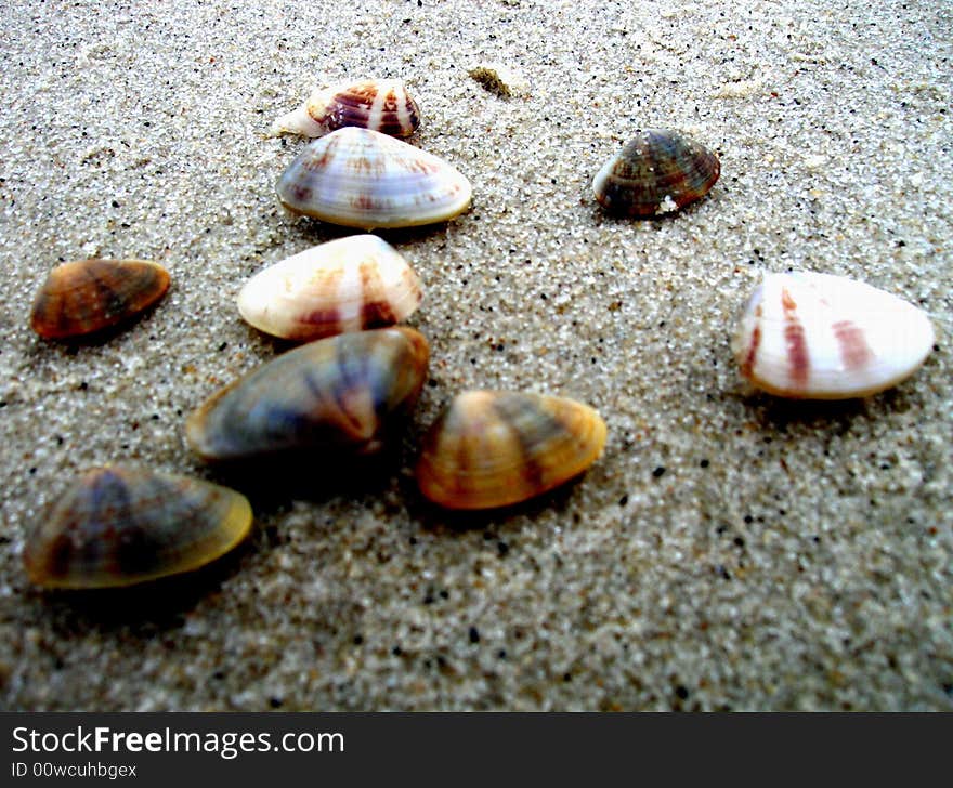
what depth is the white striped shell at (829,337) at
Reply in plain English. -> Measured from the camera, the white striped shell at (829,337) is 104 mm away.
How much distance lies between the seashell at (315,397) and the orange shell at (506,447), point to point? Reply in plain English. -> The distance from the seashell at (315,397) to the orange shell at (506,447) is 21 mm.
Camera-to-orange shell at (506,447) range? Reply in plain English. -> The depth of the orange shell at (506,447) is 99 mm.
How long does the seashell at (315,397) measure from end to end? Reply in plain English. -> From one end to the other, the seashell at (315,397) is roughly 27 mm.
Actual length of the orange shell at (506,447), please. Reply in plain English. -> The overall length of the orange shell at (506,447) works out to 20 mm.
